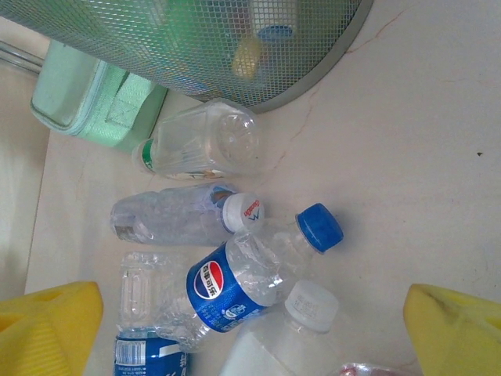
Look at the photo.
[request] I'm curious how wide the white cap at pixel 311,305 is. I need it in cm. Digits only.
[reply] 2.9
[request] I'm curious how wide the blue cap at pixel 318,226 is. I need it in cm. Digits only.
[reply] 2.3
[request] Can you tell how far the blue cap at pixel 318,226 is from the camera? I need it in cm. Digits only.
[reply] 19.8
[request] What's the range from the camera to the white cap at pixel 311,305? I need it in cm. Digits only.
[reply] 18.2
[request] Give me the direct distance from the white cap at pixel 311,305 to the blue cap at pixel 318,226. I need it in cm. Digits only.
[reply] 4.8
